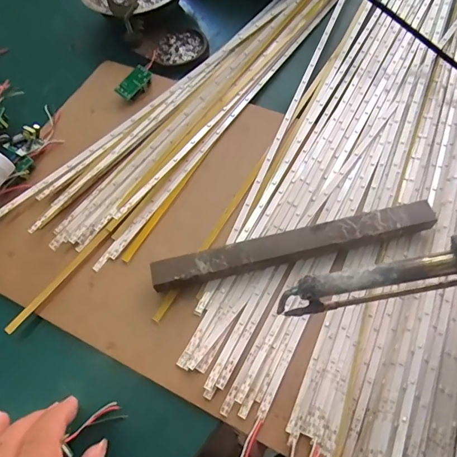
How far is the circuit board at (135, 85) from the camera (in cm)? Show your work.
Edges: (148, 70), (122, 98)
Actual size ≈ 3.9 cm
Size in the image = √((148 - 122)² + (98 - 70)²) = 38 px
Focal length ≈ 400 px
Distance = focal length · actual size / size in the image = 400 · 3.9 / 38 = 41.1 cm
